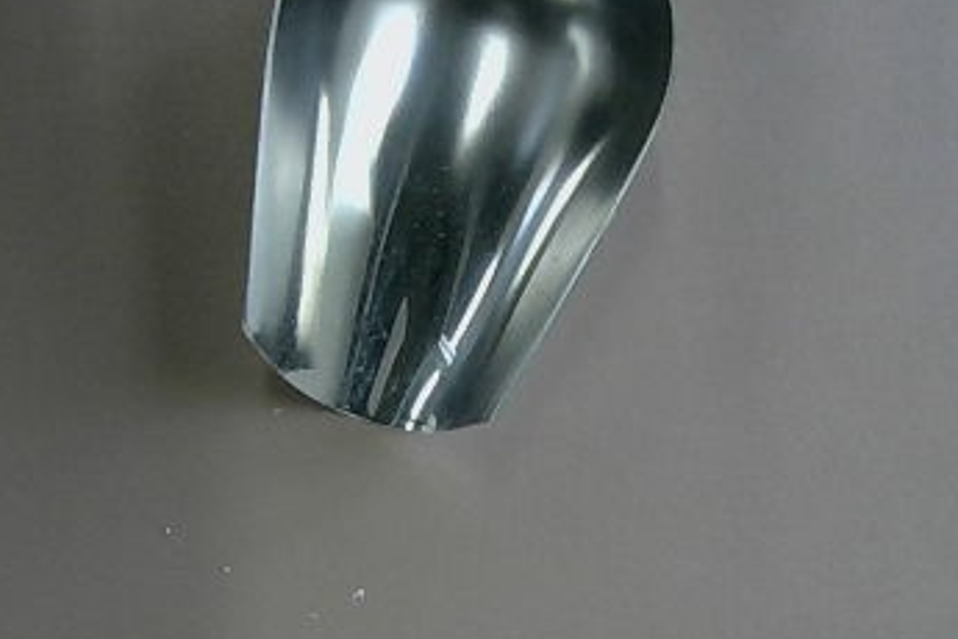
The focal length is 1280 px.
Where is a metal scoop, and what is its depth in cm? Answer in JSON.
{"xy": [456, 131], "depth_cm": 31.9}
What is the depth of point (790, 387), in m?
0.354
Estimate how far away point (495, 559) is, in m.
0.350
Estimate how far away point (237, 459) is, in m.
0.344
